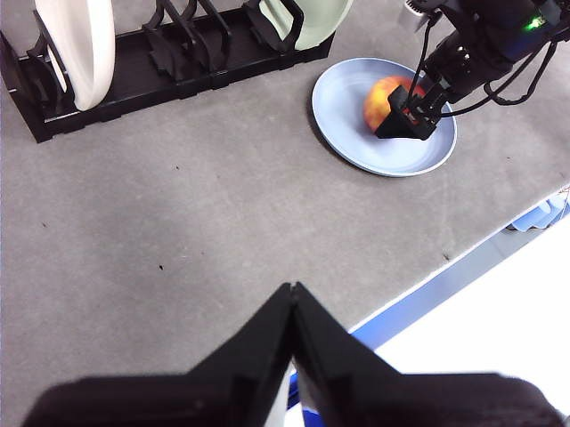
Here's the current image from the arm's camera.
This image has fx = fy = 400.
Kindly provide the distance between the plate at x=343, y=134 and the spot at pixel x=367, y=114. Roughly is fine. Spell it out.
four centimetres
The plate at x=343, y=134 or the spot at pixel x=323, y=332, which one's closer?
the spot at pixel x=323, y=332
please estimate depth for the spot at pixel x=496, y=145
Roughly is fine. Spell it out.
fifty-seven centimetres
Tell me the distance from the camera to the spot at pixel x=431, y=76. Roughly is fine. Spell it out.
forty-five centimetres
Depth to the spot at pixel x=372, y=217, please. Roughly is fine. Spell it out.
forty-eight centimetres
